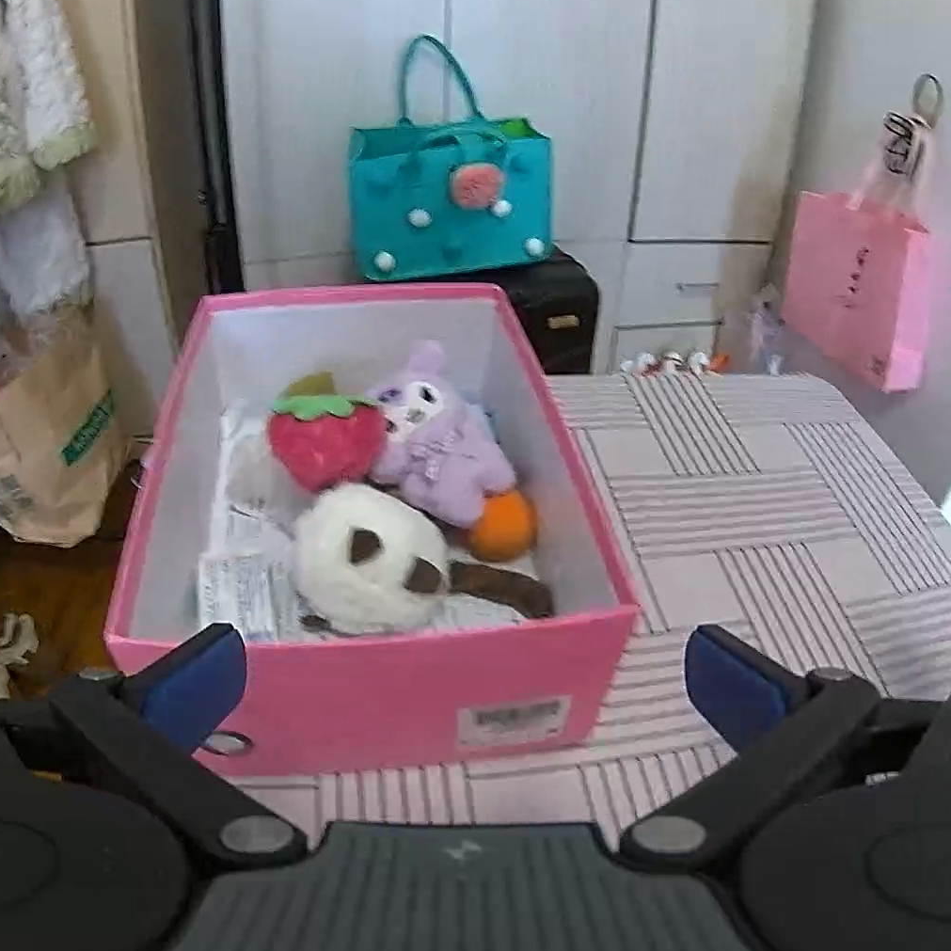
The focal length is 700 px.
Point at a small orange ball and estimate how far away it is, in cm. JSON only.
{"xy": [503, 535], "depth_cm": 39.6}
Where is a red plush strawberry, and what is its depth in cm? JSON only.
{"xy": [325, 437], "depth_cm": 35.1}
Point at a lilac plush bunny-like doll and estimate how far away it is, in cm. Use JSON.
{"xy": [441, 454], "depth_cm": 38.6}
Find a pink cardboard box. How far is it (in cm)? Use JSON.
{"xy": [368, 701], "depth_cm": 26.2}
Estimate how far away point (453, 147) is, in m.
0.90
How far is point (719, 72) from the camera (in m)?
1.05
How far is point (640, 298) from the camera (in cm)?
132.8
